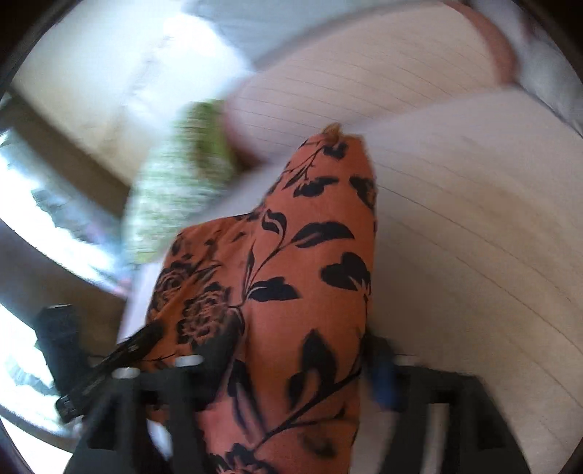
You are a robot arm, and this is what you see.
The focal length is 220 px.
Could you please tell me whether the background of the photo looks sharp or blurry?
It looks blurry
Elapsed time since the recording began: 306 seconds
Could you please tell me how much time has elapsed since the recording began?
306 seconds
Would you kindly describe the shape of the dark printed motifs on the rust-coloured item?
Many of the dark motifs are shaped like pointed leaves on thin, curving stems.
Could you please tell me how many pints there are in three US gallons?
There are 24 US pints in three US gallons.
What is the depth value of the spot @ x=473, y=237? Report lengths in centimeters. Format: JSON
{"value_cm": 17.2}
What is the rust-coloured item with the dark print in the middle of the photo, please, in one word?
Fabric
